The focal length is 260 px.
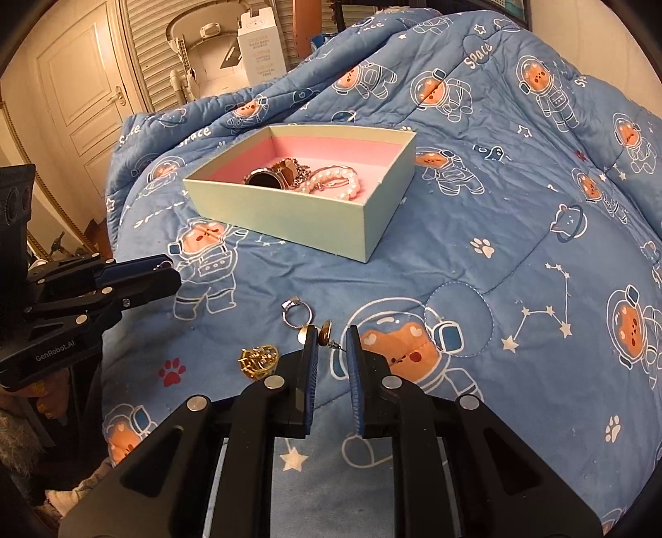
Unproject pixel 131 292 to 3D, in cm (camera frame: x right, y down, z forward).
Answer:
(-11.3, 1.4, 11.2)

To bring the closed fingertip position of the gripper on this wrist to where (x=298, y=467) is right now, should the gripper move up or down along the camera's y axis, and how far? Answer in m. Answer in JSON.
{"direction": "down", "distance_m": 0.064}

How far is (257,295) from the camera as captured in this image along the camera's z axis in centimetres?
17.2

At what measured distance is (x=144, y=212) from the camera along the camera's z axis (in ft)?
0.90

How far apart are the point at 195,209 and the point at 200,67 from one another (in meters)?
1.36

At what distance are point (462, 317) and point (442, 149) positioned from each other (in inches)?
9.86

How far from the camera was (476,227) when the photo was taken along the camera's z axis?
0.635 ft

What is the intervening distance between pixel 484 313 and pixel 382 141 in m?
0.20

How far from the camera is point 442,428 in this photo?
63 mm

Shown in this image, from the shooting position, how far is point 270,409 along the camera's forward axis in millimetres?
69

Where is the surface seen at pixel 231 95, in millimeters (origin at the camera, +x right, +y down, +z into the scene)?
(-198, -346, 399)

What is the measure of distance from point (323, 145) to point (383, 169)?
83 millimetres

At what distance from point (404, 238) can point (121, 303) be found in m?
0.20

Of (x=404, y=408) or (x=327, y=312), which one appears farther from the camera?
(x=327, y=312)

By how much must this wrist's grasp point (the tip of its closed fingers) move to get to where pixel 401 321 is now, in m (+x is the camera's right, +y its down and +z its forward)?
(0.043, -0.003, 0.023)

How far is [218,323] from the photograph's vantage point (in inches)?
6.30

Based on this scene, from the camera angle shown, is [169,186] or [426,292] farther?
[169,186]

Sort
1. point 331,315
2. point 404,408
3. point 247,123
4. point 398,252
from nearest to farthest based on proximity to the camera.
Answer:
point 404,408, point 331,315, point 398,252, point 247,123

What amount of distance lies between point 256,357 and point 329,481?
3.25 inches

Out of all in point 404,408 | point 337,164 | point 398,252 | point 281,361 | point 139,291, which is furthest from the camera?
point 337,164

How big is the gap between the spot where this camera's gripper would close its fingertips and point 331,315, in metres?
0.03

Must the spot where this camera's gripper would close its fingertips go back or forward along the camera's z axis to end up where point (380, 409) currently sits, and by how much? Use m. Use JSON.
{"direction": "back", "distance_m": 0.057}

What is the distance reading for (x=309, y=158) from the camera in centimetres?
31.3

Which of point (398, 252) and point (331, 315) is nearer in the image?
point (331, 315)

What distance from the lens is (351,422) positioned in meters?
0.11

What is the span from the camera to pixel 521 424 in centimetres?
9.1

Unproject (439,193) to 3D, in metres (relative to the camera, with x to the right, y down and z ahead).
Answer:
(0.108, -0.074, 0.230)
